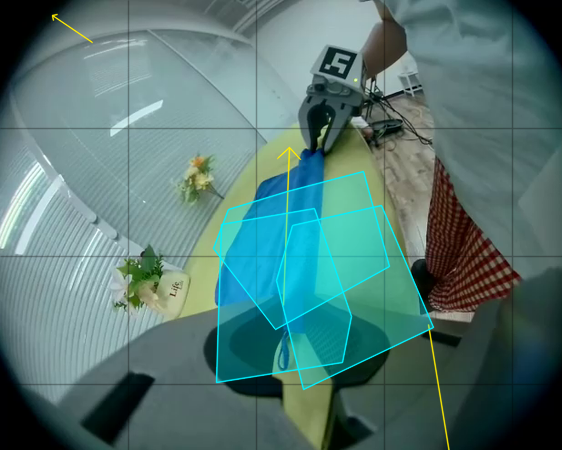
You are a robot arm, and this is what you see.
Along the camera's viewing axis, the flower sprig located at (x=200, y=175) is 52cm out.
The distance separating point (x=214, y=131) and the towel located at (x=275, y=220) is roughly 81cm.
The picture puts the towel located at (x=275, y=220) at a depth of 22cm.
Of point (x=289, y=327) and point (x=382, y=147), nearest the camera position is point (x=289, y=327).
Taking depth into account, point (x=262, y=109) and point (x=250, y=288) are 155cm apart.
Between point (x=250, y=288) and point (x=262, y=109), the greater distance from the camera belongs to point (x=262, y=109).
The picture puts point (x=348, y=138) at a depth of 23cm.
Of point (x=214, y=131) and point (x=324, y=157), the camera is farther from point (x=214, y=131).
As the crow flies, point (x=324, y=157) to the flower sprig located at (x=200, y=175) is 51cm.
